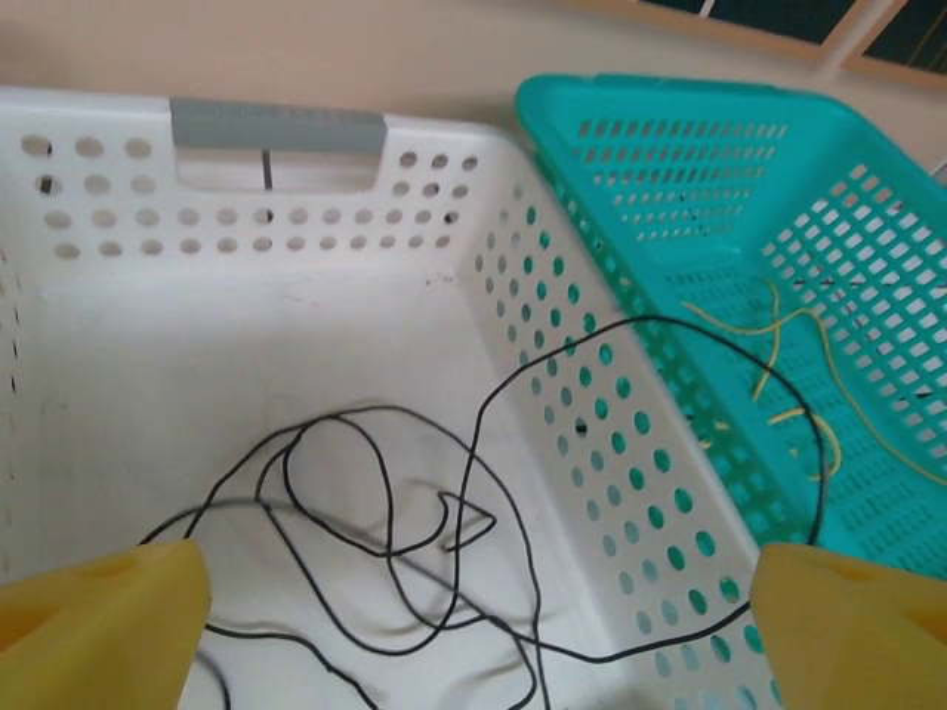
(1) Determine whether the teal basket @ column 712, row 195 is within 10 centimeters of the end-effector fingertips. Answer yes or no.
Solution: no
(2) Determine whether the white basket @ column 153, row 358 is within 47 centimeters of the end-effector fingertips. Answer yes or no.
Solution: yes
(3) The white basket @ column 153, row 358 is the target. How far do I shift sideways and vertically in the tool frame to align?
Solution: left: 13.0 centimeters / down: 3.2 centimeters
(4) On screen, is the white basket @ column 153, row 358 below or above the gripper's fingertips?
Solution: above
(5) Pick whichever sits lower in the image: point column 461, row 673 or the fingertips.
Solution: point column 461, row 673
